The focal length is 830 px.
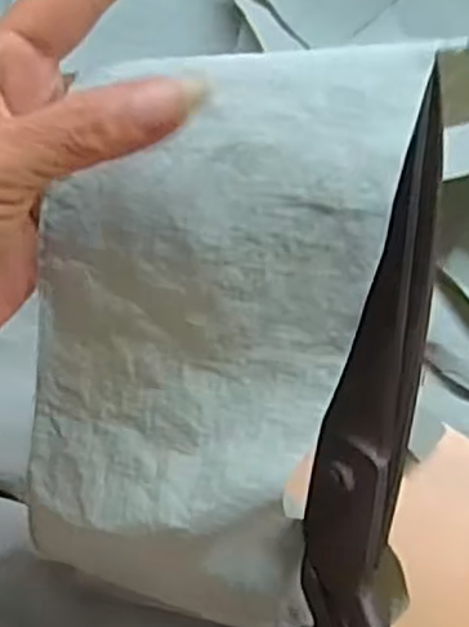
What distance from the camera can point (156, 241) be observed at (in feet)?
0.737

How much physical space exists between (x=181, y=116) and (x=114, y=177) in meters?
0.033

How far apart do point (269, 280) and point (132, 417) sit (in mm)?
61

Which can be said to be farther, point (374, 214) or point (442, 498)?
point (442, 498)

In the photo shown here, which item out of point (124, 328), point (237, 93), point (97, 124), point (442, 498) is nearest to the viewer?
point (97, 124)

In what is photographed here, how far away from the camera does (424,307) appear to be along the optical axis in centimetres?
22.1

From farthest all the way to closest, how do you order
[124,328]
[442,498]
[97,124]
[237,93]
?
[442,498] > [124,328] > [237,93] > [97,124]

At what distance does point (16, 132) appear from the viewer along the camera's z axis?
19.5 centimetres

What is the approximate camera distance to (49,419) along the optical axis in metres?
0.257

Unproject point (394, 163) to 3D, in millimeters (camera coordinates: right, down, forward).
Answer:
(39, -37, 206)

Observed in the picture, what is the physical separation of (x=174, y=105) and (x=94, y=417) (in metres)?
0.101

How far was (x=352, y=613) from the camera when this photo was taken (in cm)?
22.9

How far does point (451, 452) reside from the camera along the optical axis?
0.377 meters

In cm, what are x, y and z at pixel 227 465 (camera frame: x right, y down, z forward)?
(-0.2, 4.2, 22.6)

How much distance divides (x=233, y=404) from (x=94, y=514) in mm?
57

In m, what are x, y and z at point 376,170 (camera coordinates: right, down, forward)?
(0.035, -0.035, 0.207)

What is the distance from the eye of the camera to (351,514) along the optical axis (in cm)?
22.8

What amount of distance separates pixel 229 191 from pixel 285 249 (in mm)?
21

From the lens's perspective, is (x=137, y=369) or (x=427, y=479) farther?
(x=427, y=479)

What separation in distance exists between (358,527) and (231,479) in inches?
1.46

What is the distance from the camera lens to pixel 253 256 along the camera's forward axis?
0.719ft

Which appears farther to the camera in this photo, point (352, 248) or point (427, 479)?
point (427, 479)

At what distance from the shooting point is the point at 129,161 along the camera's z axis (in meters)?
0.222
